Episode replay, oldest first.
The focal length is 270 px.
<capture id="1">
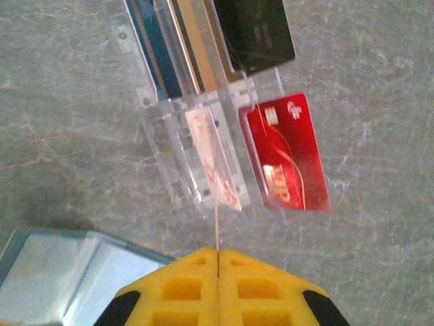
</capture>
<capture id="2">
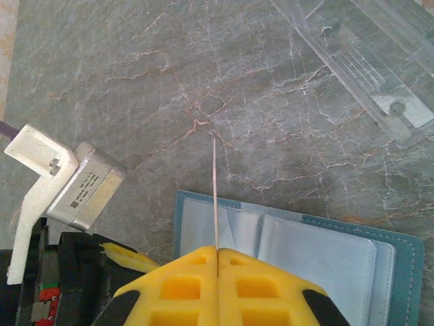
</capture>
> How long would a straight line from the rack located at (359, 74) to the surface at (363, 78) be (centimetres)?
The segment joining the rack located at (359, 74) and the surface at (363, 78) has a length of 0.3 cm.
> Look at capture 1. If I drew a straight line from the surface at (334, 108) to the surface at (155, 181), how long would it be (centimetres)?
The distance separating the surface at (334, 108) and the surface at (155, 181) is roughly 20.9 cm.
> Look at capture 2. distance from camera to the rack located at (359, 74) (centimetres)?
From the lens, the rack located at (359, 74) is about 14.8 cm away.
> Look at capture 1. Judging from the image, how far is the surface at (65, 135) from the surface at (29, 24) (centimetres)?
The estimated distance from the surface at (29, 24) to the surface at (65, 135) is 9.7 cm.
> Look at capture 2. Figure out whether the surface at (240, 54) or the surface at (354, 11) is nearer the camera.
Between the surface at (354, 11) and the surface at (240, 54), the lens is nearest to the surface at (354, 11).
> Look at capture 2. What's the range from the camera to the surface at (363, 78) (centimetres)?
The depth of the surface at (363, 78) is 14.7 cm.
